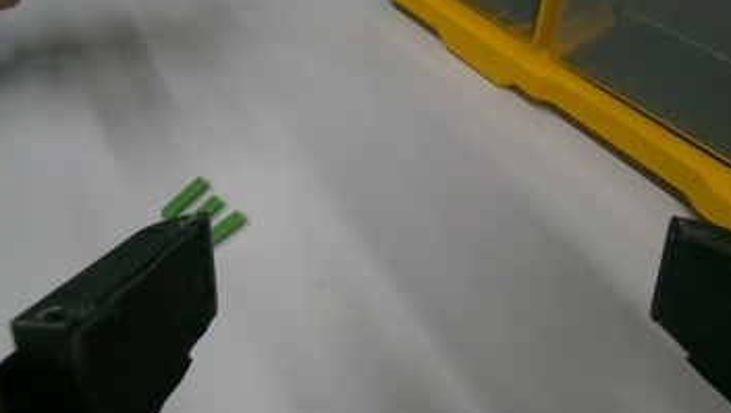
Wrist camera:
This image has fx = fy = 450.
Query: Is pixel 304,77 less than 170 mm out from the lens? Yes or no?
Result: no
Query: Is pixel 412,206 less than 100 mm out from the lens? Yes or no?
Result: no
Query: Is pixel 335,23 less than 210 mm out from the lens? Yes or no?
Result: no
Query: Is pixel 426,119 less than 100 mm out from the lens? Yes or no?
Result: no
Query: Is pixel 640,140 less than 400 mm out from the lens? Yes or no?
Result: yes
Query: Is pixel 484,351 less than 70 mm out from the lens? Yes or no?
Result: no
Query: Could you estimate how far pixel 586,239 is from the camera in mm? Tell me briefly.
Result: I'd say 187 mm.
